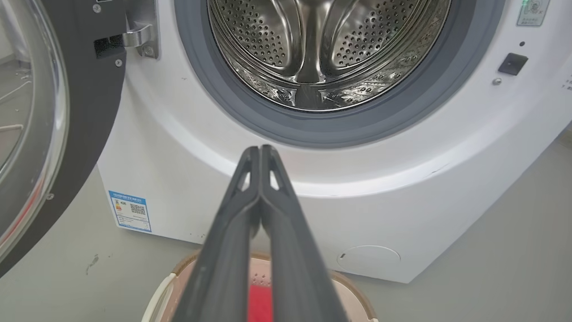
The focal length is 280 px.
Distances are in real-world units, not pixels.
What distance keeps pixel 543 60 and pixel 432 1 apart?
0.401 metres

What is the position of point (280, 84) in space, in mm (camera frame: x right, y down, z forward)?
(-15, -203, 735)

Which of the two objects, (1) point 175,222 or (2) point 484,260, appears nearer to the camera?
(1) point 175,222

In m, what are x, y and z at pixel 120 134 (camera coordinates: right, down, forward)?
(-0.240, -0.037, 0.388)

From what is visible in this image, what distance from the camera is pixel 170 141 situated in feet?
1.281

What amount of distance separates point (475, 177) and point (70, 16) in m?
0.492

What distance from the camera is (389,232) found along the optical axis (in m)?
0.493

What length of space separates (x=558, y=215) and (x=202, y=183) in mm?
1075

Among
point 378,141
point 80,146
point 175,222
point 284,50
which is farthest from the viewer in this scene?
point 284,50

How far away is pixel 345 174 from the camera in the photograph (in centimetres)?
43.7

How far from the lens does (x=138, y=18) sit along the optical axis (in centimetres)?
29.3

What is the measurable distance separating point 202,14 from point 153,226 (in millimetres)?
412

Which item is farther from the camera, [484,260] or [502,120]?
[484,260]

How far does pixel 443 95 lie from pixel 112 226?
0.641m

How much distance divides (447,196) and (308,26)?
18.31 inches

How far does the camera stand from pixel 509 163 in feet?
1.235

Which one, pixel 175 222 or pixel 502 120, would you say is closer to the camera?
pixel 502 120

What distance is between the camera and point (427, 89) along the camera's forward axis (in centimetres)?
34.0

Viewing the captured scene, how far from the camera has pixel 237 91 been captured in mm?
377

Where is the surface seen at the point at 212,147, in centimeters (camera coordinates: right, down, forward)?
(-11.1, -1.9, 41.8)

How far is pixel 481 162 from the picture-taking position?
0.376 meters

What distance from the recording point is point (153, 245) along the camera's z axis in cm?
57.3

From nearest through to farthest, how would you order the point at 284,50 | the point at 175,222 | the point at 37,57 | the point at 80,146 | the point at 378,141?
the point at 37,57, the point at 80,146, the point at 378,141, the point at 175,222, the point at 284,50
